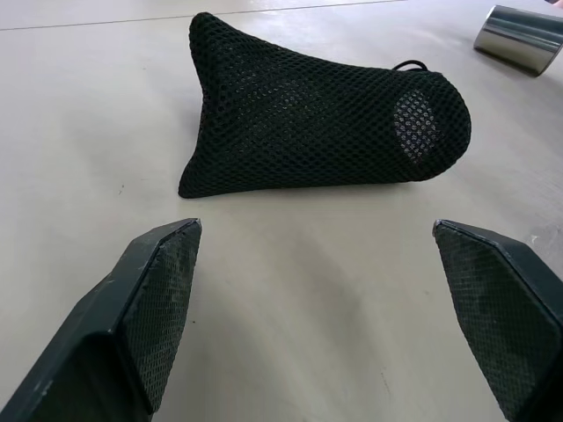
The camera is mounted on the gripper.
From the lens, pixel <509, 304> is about 7 cm away.
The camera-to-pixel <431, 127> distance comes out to 17 cm.
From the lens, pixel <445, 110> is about 17 cm away.
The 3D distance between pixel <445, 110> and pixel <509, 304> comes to 13 cm.
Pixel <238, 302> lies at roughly 12 cm from the camera.
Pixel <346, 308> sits 13 cm from the camera.
